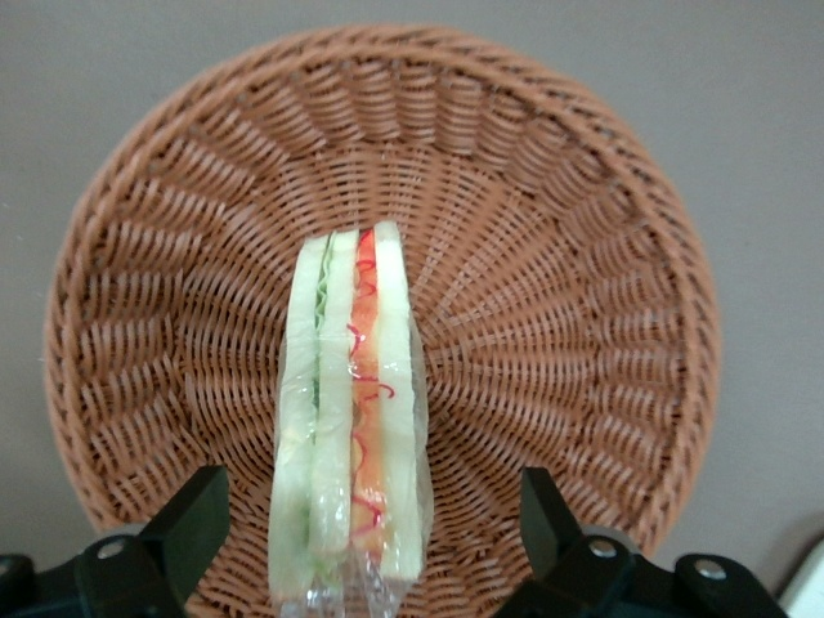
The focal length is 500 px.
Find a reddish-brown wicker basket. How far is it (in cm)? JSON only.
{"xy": [568, 310], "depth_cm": 25.4}
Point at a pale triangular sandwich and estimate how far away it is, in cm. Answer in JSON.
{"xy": [352, 425], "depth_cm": 16.7}
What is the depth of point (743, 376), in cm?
27.8
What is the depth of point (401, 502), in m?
0.158
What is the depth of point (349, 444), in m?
0.163
